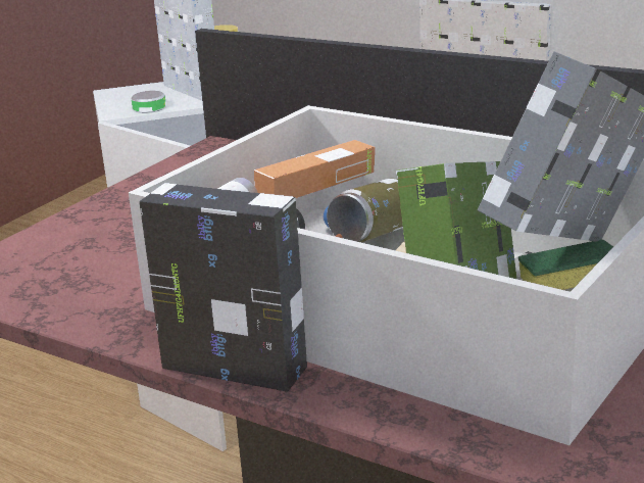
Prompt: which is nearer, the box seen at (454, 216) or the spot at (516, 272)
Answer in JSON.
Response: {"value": "box seen at (454, 216)"}

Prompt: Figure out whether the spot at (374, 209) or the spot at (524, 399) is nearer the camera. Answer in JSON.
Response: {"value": "spot at (524, 399)"}

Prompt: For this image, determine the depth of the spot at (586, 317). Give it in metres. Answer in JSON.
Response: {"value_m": 1.04}

